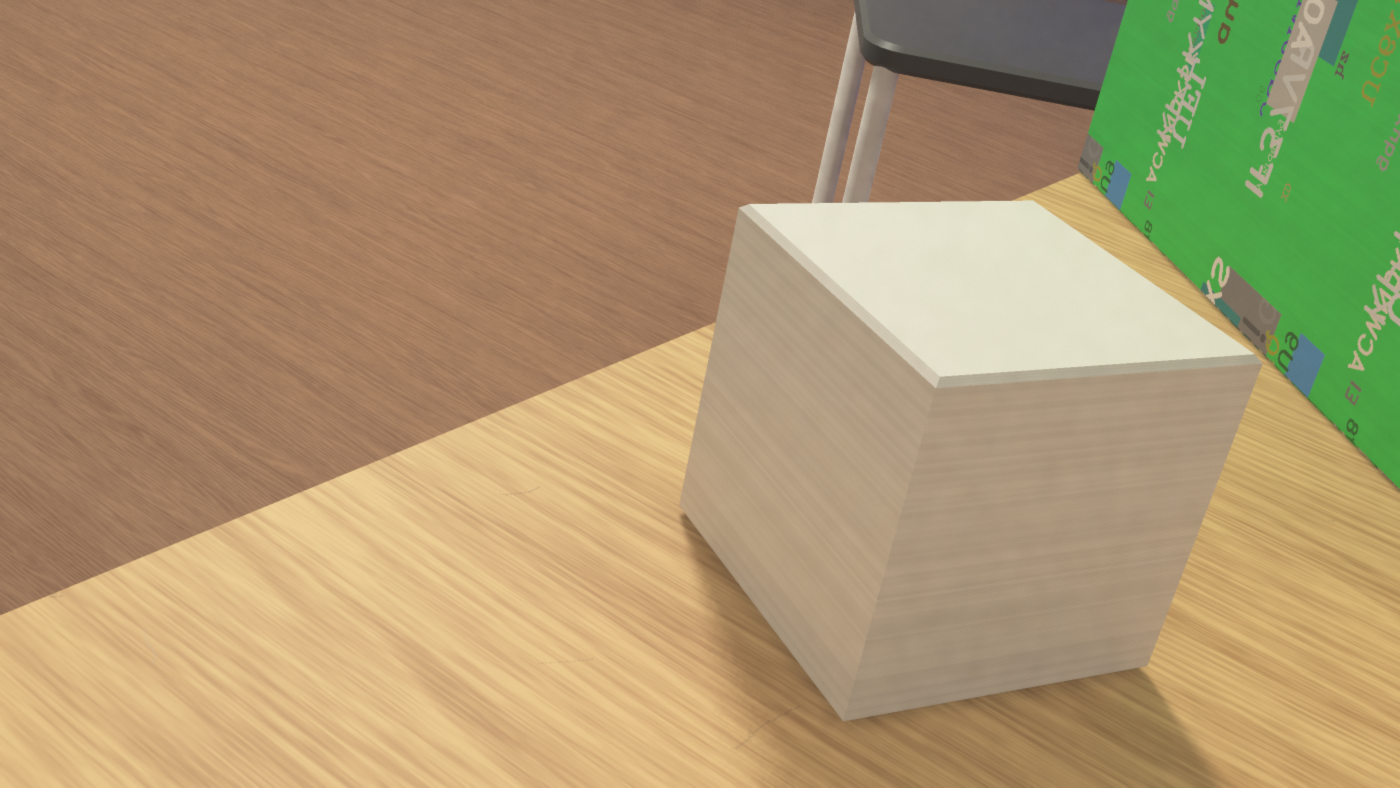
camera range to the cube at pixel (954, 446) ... 8in
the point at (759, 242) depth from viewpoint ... 9in
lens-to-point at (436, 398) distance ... 72in
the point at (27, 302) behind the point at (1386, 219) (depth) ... 61in
